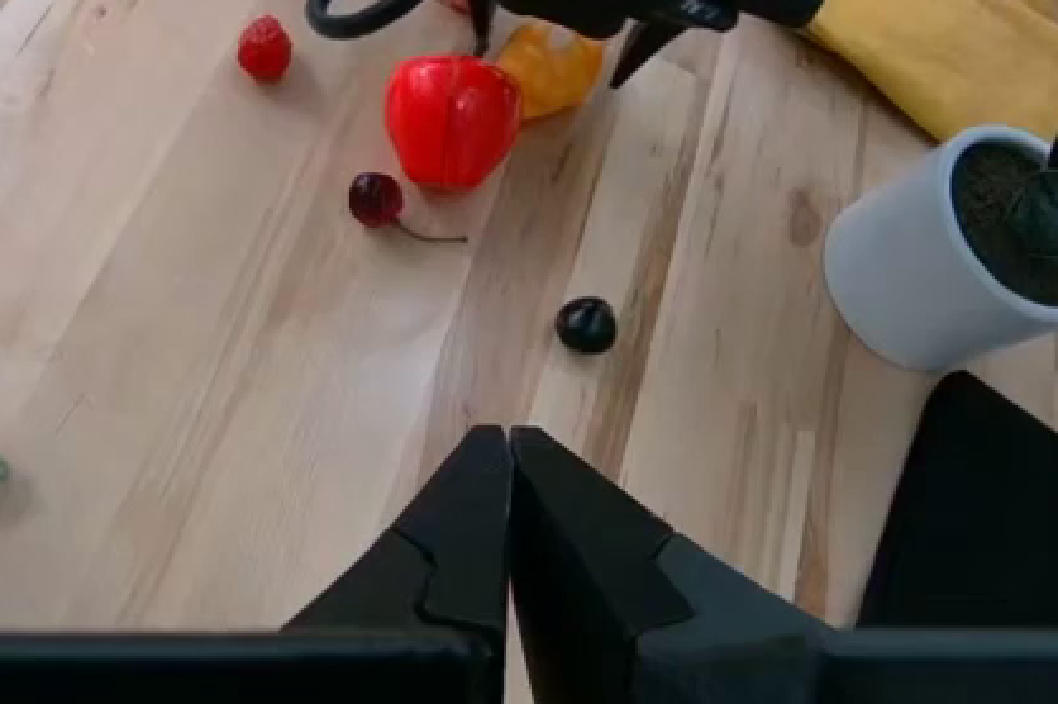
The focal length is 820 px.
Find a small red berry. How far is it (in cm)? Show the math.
Location: (267, 46)
Opposite edges: (251, 76), (280, 20)
Apparent size = √((280 - 251)² + (76 - 20)²) = 63 px
True size ≈ 2.7 cm
Distance from the camera = focal length · true size / apparent size = 820 · 2.7 / 63 = 35.1 cm
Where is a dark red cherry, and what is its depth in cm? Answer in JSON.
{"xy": [378, 198], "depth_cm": 33.5}
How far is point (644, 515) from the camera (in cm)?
7.9
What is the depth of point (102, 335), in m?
0.30
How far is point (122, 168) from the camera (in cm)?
32.9
